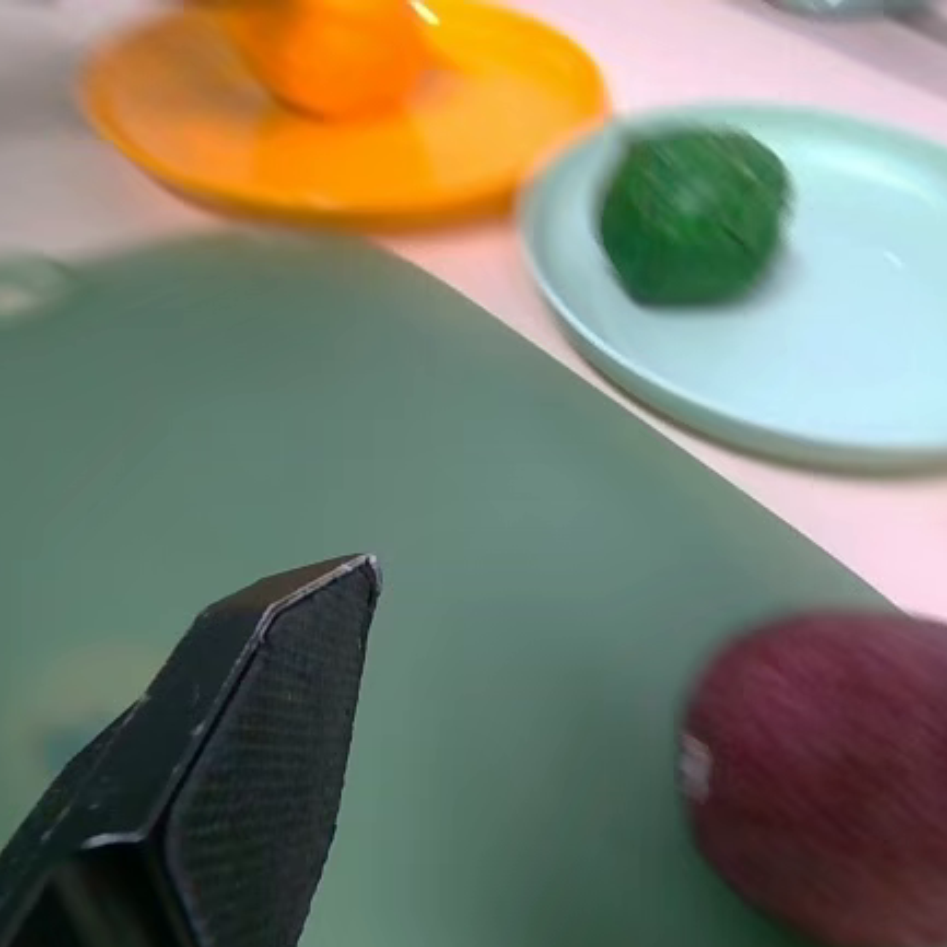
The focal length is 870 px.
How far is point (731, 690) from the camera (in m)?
0.148
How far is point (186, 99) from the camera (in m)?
0.346
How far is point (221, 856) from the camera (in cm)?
6.3
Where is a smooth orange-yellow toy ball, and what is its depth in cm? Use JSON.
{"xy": [337, 60], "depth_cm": 32.8}
